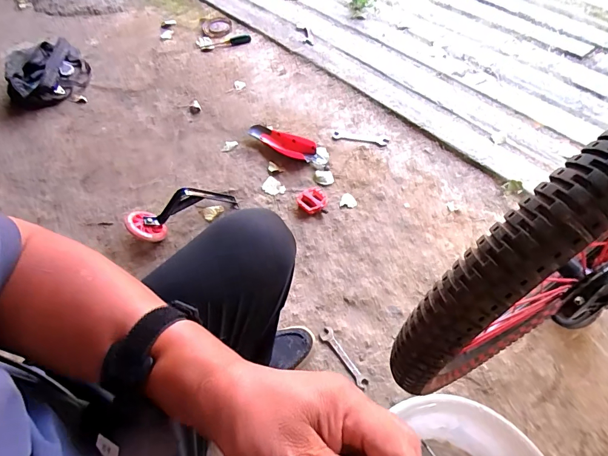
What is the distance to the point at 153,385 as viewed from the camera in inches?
9.45

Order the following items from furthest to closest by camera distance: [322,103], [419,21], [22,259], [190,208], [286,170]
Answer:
[419,21], [322,103], [286,170], [190,208], [22,259]

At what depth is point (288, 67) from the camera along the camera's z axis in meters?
1.390

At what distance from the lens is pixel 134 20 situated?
1761 mm

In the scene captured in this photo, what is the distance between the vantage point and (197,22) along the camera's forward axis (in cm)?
164.4

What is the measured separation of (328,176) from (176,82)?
0.712 m

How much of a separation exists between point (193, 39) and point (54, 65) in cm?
52.9

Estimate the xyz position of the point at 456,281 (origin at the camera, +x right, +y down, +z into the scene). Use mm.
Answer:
(126, 44, 301)

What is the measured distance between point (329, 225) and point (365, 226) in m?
0.098

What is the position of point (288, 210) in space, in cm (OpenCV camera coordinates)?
(-4.4, -5.0, 104.7)

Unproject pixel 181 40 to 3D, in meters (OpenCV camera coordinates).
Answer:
(-0.516, -0.790, 1.547)

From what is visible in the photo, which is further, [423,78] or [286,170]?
[423,78]

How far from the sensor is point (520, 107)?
1209 millimetres

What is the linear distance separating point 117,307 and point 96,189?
974mm

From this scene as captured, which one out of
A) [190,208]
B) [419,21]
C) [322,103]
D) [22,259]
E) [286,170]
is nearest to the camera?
[22,259]

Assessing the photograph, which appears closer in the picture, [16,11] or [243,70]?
[243,70]

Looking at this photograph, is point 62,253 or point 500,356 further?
point 500,356

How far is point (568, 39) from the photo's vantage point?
4.484ft

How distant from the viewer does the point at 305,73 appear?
1.331 metres

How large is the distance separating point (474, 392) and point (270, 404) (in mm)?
724

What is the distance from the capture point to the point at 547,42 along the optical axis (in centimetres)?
135.3

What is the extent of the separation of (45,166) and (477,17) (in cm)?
166.9

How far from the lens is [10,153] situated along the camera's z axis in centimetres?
116.4
